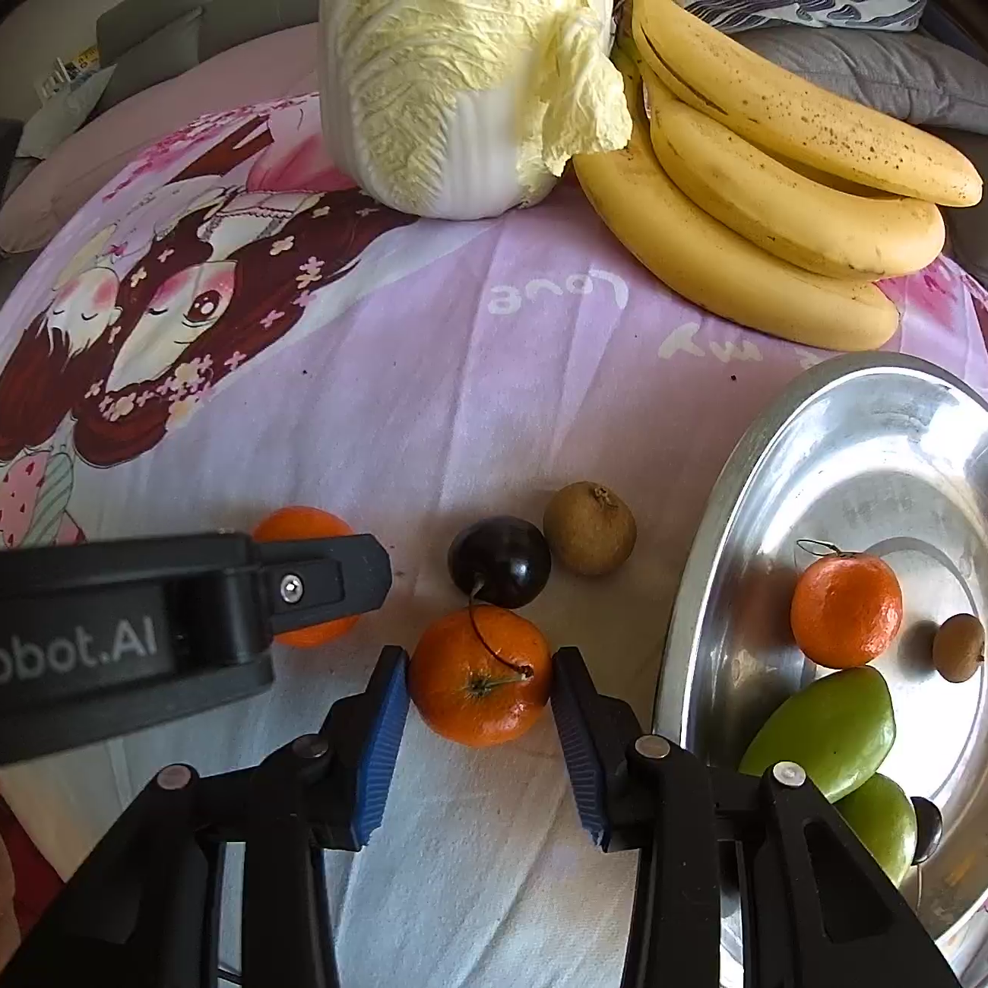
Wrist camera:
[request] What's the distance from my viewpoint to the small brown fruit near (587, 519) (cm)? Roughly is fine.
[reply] Roughly 12 cm
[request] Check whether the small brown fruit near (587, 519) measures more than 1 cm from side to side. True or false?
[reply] True
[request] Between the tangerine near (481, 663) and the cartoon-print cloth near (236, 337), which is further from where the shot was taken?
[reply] The cartoon-print cloth
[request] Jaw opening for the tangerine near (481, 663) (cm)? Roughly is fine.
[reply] Roughly 3 cm
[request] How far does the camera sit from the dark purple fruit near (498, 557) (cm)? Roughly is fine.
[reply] Roughly 12 cm
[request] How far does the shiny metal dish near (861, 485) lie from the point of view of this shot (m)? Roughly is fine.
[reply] Roughly 0.13 m
